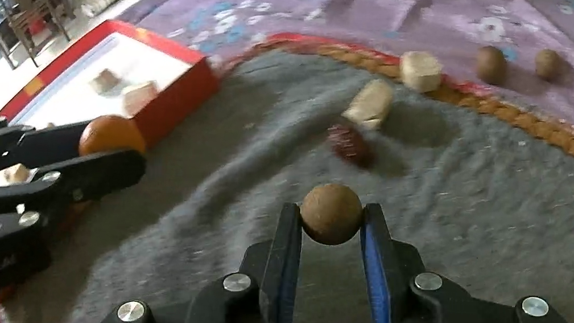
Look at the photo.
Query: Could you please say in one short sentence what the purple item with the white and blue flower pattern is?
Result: It is a piece of floral fabric.
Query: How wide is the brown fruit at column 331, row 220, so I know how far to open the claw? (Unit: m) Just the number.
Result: 0.021
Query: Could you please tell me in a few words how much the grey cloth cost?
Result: Sorry, the photo can't show that.
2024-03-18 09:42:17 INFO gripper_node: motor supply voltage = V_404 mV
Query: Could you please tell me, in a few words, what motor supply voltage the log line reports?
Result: It reports V_404 mV.
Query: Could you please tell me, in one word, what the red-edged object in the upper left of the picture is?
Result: Box
